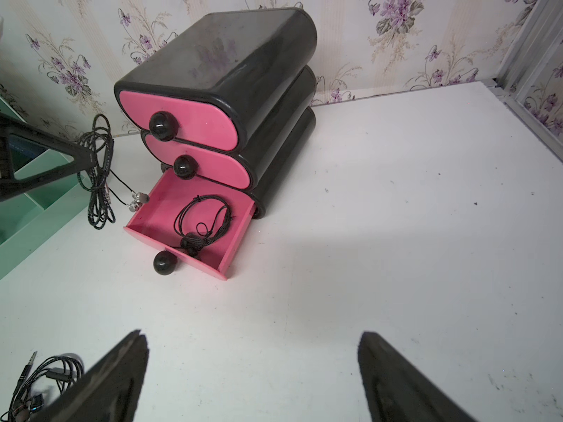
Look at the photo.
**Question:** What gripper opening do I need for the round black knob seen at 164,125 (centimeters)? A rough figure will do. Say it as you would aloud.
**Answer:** Three centimetres

